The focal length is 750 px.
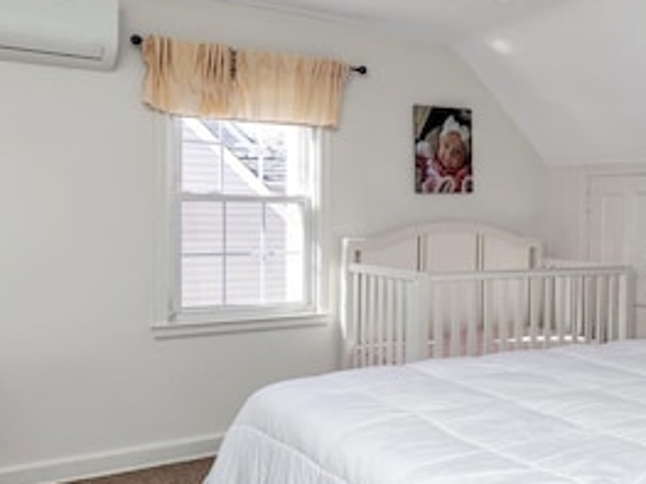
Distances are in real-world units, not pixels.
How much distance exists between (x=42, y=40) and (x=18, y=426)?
1703 millimetres

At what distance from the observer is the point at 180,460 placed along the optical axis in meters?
3.87

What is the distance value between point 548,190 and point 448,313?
153cm

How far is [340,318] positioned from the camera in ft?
13.8

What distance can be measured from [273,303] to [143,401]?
2.70 feet

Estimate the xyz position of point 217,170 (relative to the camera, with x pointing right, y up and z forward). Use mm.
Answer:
(-525, 367, 4017)

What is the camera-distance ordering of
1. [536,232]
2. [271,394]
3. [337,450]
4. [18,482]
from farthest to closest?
[536,232] → [18,482] → [271,394] → [337,450]

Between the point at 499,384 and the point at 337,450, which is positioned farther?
the point at 499,384

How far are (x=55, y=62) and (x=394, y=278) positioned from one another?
1.83 meters

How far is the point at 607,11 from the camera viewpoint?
11.7 feet

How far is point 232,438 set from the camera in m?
2.29

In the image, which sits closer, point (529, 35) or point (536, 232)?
point (529, 35)

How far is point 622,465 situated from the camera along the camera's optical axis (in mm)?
1444

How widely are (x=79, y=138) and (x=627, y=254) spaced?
3.14 m

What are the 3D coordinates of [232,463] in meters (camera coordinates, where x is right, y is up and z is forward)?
(-0.25, -0.65, 2.24)

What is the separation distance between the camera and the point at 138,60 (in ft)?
12.4

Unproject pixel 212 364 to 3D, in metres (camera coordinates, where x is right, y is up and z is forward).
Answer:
(-0.55, -0.63, 3.96)

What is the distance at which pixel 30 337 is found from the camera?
3601 mm

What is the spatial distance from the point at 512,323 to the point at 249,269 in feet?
4.88

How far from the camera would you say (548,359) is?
260cm

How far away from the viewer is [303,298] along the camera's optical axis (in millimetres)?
4189

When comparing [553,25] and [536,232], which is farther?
[536,232]

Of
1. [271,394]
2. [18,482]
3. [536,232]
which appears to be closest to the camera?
[271,394]
